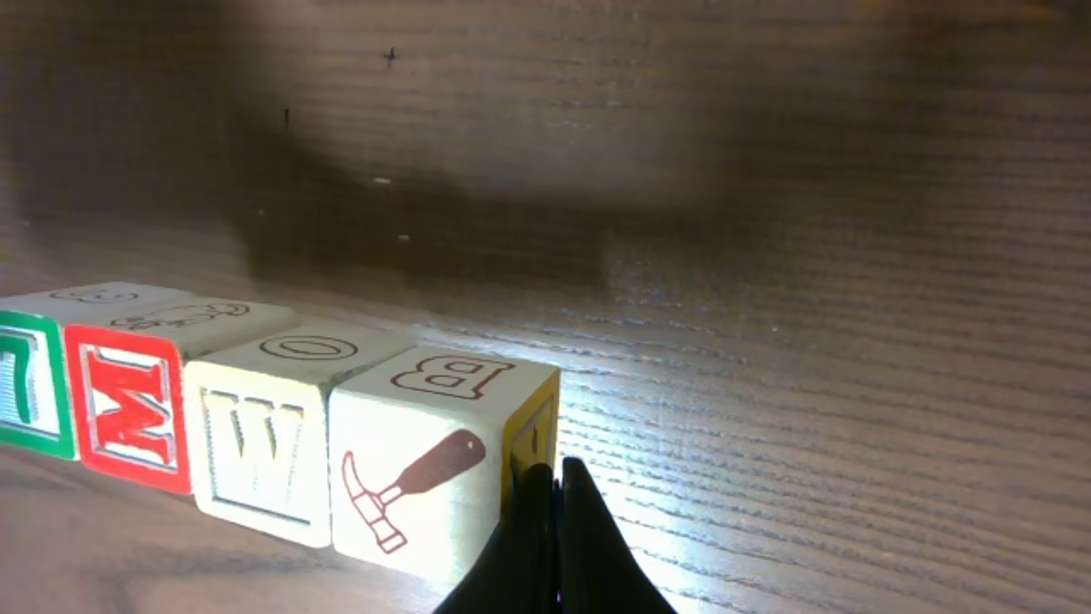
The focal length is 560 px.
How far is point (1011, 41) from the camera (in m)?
0.124
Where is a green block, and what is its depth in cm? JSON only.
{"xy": [36, 401], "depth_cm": 11.5}
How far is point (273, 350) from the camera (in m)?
0.104
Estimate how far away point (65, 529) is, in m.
0.214
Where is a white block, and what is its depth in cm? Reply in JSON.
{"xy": [259, 384], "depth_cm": 9.0}
